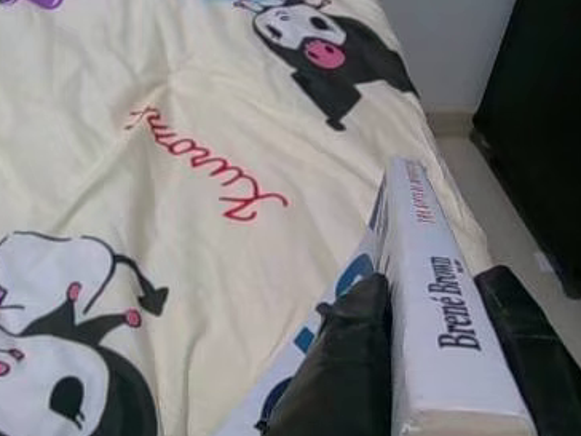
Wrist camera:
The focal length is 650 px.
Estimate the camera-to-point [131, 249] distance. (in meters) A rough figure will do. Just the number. 0.40
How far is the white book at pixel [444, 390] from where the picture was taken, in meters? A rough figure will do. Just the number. 0.06
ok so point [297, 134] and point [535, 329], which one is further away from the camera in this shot point [297, 134]
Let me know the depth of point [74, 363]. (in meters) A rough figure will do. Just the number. 0.35
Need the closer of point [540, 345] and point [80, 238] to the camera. point [540, 345]
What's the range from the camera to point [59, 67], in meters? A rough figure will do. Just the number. 0.52
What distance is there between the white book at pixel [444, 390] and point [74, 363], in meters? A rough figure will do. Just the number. 0.32
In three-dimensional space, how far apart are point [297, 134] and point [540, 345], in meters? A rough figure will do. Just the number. 0.45
